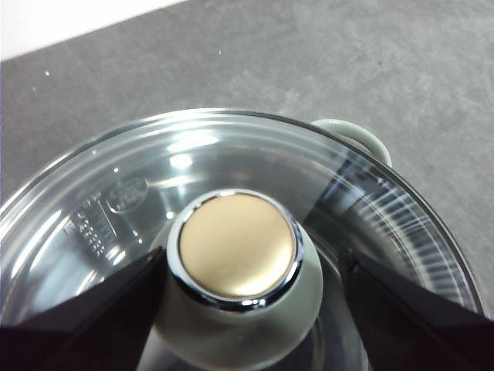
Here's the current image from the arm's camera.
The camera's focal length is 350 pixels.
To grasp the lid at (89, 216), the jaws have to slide left.
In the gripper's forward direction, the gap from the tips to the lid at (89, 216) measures 6 cm.
